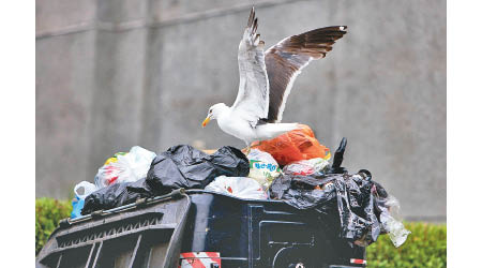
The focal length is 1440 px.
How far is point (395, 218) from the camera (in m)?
8.180
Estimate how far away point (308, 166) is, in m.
8.852
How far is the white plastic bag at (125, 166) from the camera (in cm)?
906.2
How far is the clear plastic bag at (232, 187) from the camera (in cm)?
787.1
